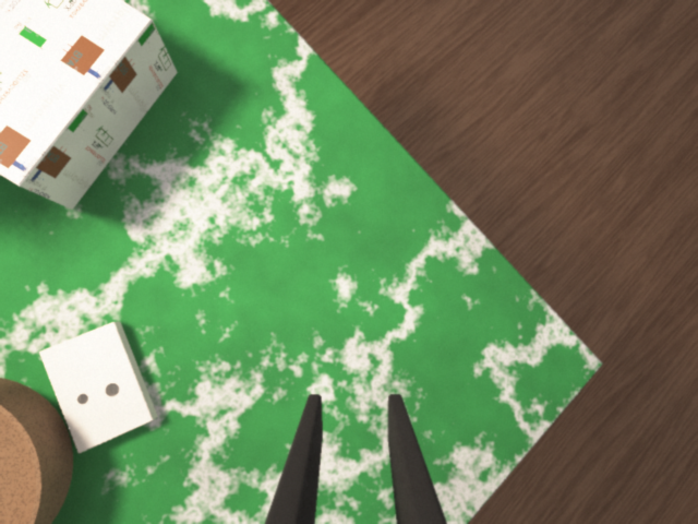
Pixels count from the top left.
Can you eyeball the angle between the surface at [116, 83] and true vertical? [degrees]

0°.

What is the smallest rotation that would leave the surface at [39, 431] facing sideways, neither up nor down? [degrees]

0°.

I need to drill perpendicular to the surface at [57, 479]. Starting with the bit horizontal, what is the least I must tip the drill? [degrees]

0°.

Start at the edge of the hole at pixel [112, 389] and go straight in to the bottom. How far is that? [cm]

0.7 cm.

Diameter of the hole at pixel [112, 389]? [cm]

0.8 cm.

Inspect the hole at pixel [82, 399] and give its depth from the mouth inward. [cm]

0.5 cm.

